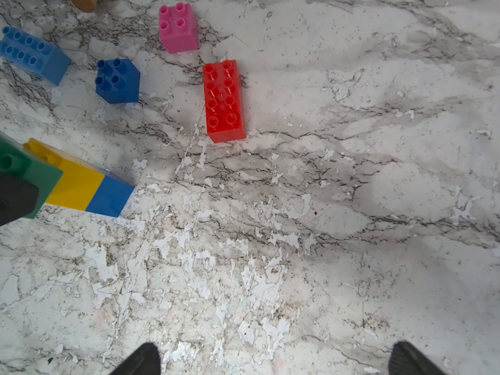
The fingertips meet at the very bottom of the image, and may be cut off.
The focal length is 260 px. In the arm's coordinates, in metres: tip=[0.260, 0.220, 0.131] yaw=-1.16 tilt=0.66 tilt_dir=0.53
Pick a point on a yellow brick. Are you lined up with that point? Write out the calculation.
Yellow brick: at (73, 192)
Spot straight below the gripper: (282, 307)
Gap right in the image: about -0.152 m
Gap up in the image: about 0.081 m
Image right, in the arm's axes = (cos(yaw), sin(yaw)) = (cos(-1.16), sin(-1.16)) = (0.399, -0.917)
Image up, in the arm's axes = (-sin(yaw), cos(yaw)) = (0.917, 0.399)
Move = gap right * image right + gap up * image up = -0.152 * (0.399, -0.917) + 0.081 * (0.917, 0.399) = (0.014, 0.172) m
New position = tip + move = (0.260, 0.220) + (0.014, 0.172) = (0.274, 0.392) m
Distance to move = sqrt(0.014^2 + 0.172^2) = 0.173 m
Lined up (within 0.02 m)? 0.173 >= 0.02, so no
